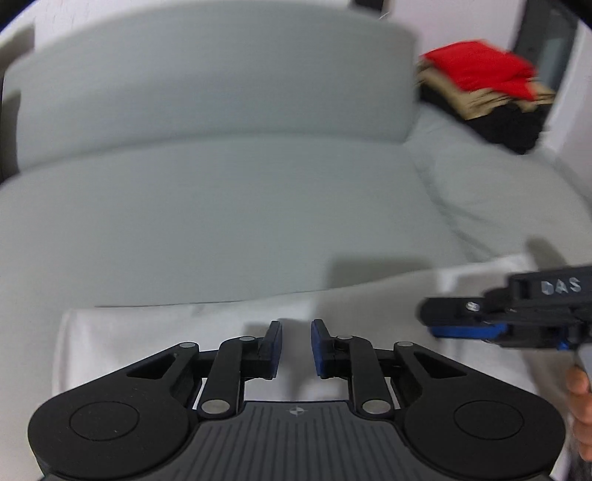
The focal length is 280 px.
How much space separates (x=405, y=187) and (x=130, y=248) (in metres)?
0.325

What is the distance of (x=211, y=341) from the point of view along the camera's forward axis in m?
0.170

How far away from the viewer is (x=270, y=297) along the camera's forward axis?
19.3 centimetres

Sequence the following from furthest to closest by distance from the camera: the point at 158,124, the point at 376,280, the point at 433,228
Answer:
the point at 158,124 > the point at 433,228 > the point at 376,280

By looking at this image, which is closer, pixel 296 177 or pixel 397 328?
pixel 397 328

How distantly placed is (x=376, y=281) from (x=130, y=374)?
19.4 centimetres

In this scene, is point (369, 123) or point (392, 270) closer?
point (392, 270)

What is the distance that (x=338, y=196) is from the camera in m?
0.294

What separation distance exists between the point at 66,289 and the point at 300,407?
23.5cm

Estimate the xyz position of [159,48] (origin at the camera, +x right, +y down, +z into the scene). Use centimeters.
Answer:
(-21.9, -34.1, 29.2)

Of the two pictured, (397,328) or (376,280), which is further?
(376,280)

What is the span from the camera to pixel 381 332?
18.4cm

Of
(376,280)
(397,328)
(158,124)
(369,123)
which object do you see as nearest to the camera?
(397,328)

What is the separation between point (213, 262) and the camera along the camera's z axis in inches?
8.58

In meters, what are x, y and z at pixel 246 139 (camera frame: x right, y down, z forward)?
(-0.075, -0.180, 0.364)

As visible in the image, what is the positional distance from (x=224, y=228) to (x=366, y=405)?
21.2 centimetres

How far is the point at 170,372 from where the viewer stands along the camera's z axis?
72 mm

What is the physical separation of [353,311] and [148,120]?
1.350 ft

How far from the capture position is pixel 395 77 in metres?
0.382

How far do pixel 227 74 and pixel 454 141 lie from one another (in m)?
0.387

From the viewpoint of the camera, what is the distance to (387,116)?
1.362 ft

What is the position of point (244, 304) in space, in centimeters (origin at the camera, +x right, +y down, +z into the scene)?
(-3.8, 2.9, 19.0)

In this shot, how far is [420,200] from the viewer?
31.6 cm
